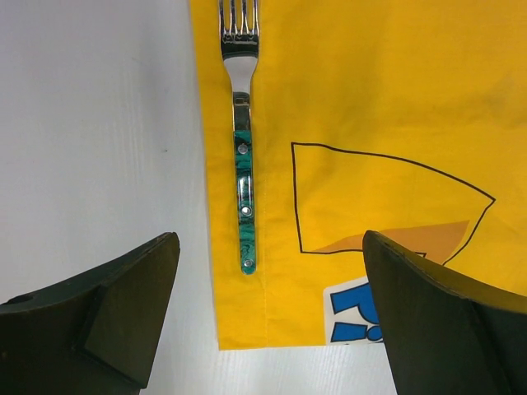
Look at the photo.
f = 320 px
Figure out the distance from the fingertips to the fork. 0.126m
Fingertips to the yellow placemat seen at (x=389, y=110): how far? 0.132m
